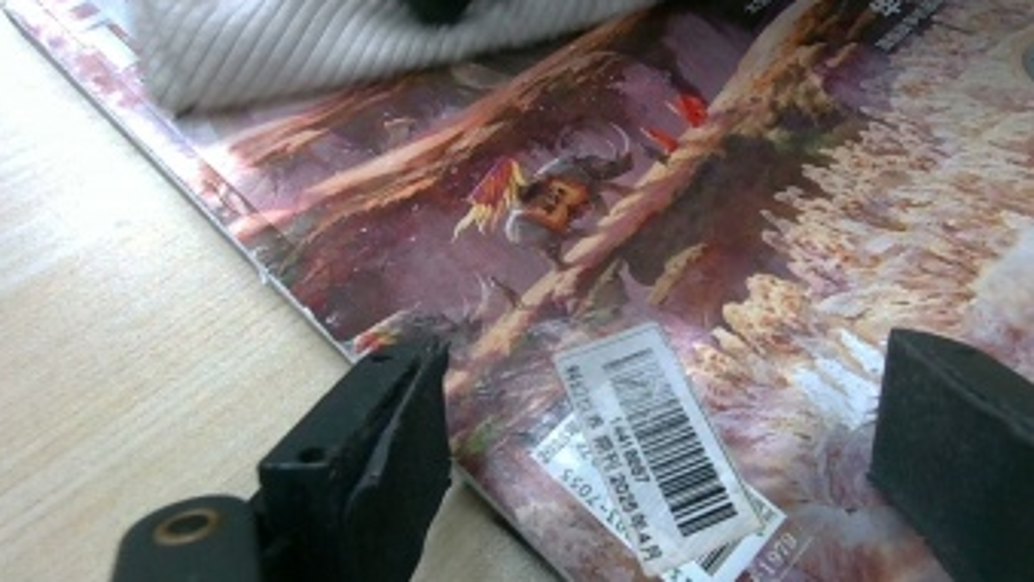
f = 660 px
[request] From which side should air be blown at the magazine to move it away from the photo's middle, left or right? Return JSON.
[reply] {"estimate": "left"}
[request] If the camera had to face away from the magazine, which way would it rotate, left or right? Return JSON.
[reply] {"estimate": "left"}
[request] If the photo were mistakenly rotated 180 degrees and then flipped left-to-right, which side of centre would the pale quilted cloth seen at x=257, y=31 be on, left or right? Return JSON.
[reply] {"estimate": "left"}
